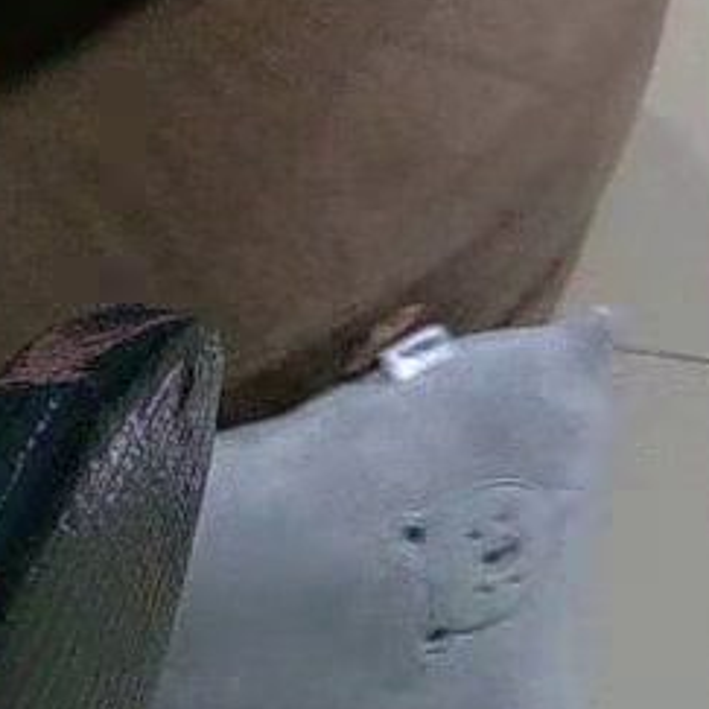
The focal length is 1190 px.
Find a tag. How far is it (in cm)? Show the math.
Location: (418, 351)
Endpoints: (384, 373), (446, 335)
Span in pixels = sqrt((446 - 384)^2 + (373 - 335)^2) = 73 px
Physical span: about 3.2 cm
Depth = focal length * physical span / span in pixels = 1190 * 3.2 / 73 = 52.2 cm
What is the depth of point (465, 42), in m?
0.578
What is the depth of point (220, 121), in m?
0.526
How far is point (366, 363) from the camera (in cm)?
52.8
